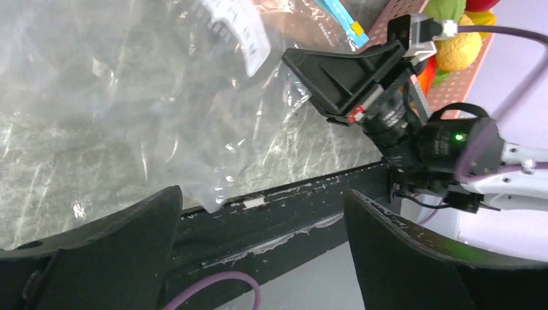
1. Depth estimate for the surface at (184, 11), please. I need it in inches.
11.0
2. At what distance from the camera does the surface at (349, 27) appear, in inches?
12.3
3. Estimate how far from the lens the surface at (212, 226) is. I need it in inches.
12.7
4. How far back from the lens is the surface at (66, 57), in inches?
9.0
